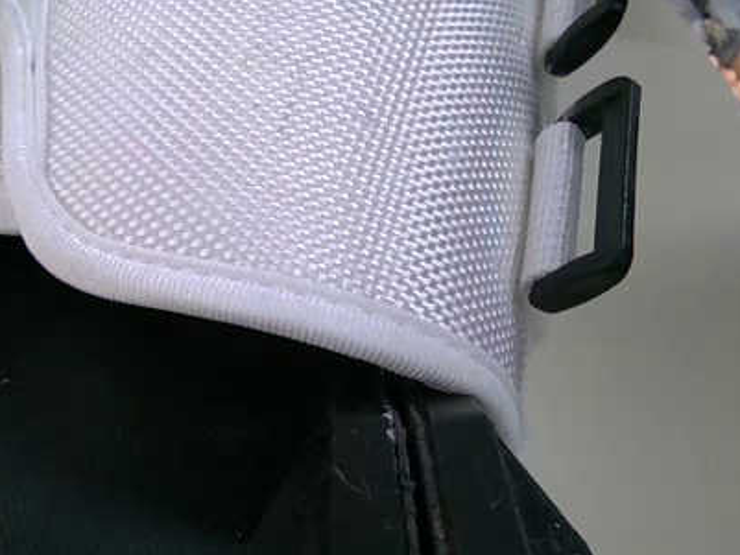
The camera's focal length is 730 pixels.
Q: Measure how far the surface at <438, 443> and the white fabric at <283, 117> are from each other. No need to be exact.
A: I get 2 inches.
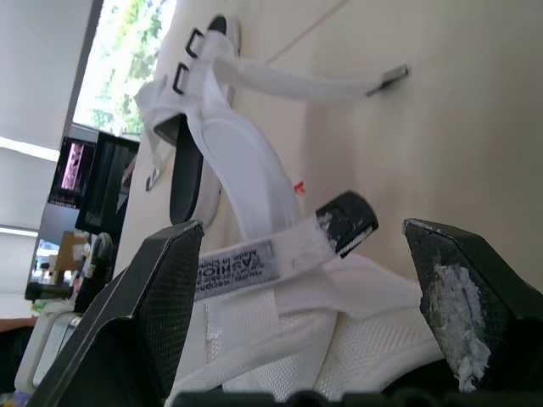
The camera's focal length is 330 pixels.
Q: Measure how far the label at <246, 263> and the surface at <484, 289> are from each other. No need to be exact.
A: I get 3 inches.
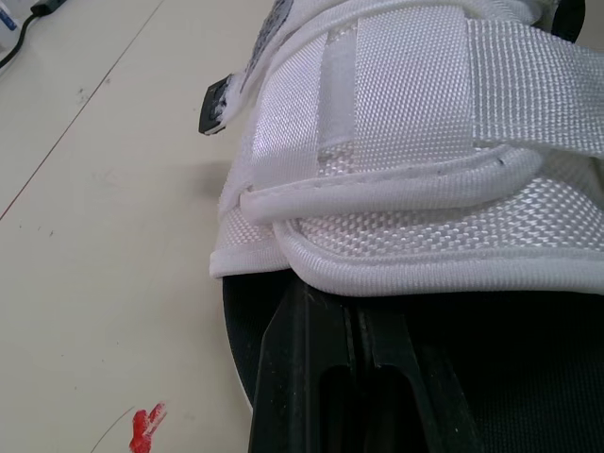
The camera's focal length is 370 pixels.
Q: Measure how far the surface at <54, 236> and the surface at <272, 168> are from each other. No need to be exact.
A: I get 5 inches.
